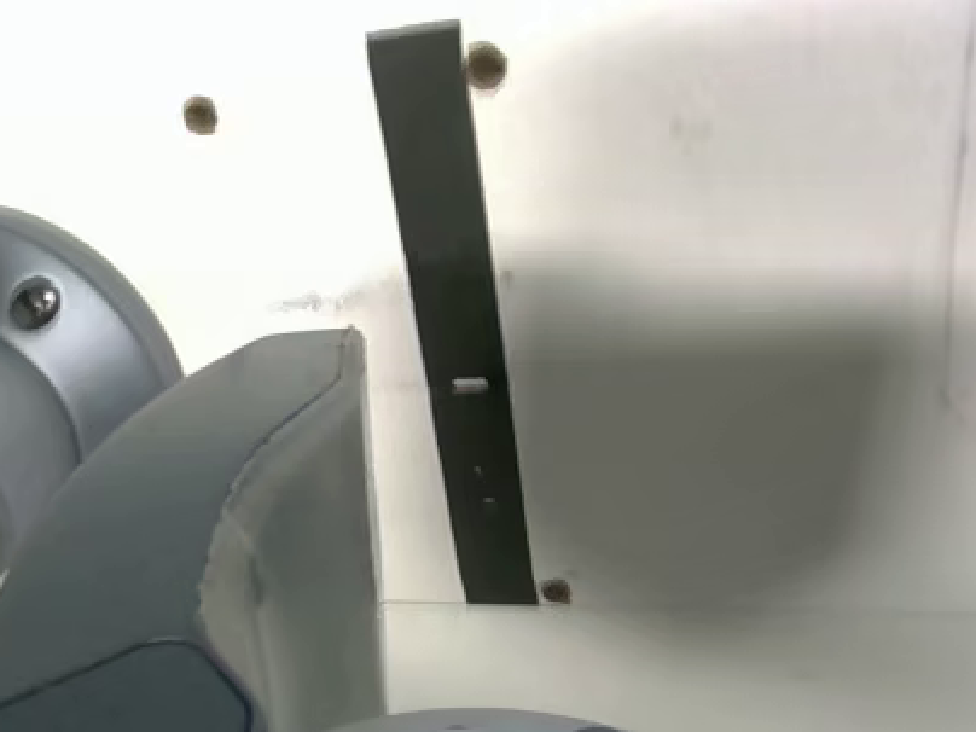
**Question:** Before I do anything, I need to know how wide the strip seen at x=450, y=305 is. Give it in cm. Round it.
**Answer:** 2 cm

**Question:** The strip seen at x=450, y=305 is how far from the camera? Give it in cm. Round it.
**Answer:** 22 cm

